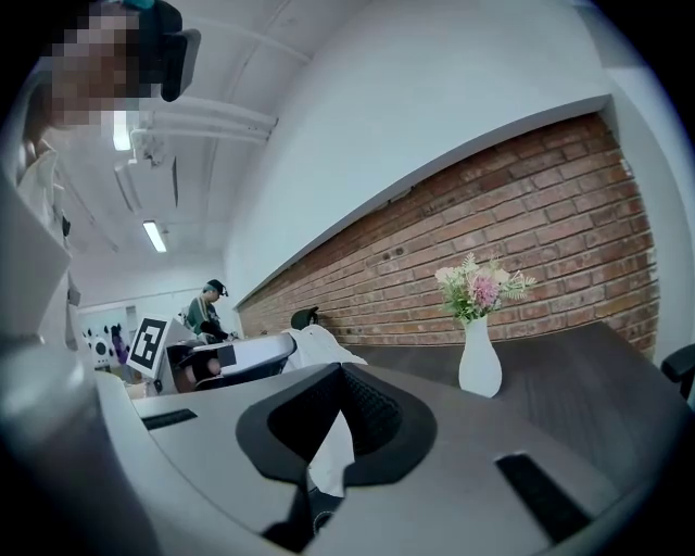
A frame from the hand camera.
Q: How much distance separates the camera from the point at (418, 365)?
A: 52.8 cm
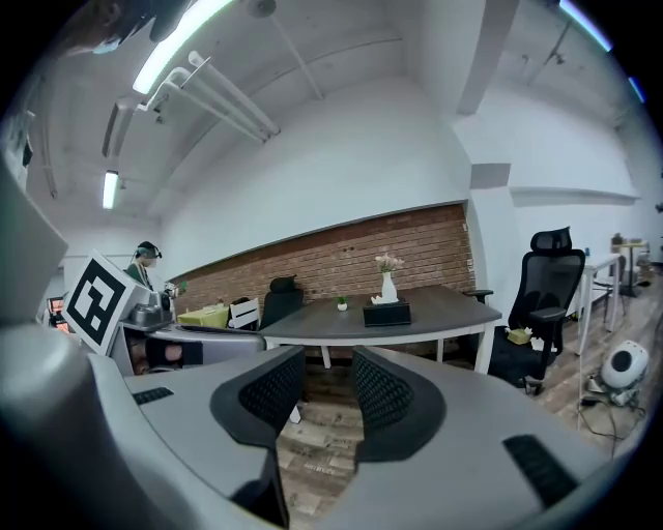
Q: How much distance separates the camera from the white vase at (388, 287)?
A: 104.5 cm
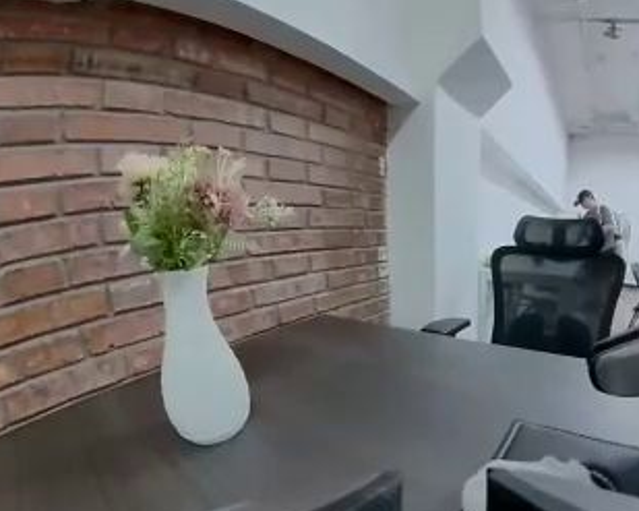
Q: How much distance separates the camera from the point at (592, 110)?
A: 395.5 cm
